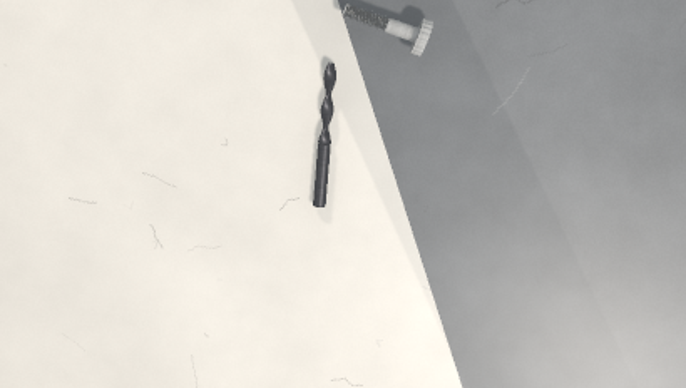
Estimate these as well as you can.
Input: Please compute the straight-line distance between the bolt at pixel (x=395, y=27) and the spot at pixel (x=288, y=54). Spell it out.
Output: Forty-six millimetres.
Input: How far away from the viewer does the bolt at pixel (x=395, y=27) sit? Spell it out.
Output: Three hundred forty millimetres.
Input: Find the distance between the spot at pixel (x=194, y=127) and the camera. Spell it out.
Output: Three hundred fifty-six millimetres.
Input: How far does the spot at pixel (x=166, y=353) lie from the point of view of this shot? Spell it out.
Output: Three hundred seventy-three millimetres.
Input: What's the camera depth reading for the spot at pixel (x=429, y=243)? Spell it out.
Output: Three hundred sixty-seven millimetres.
Input: please estimate depth for the spot at pixel (x=288, y=79)
Spell it out.
Output: Three hundred fifty-three millimetres.
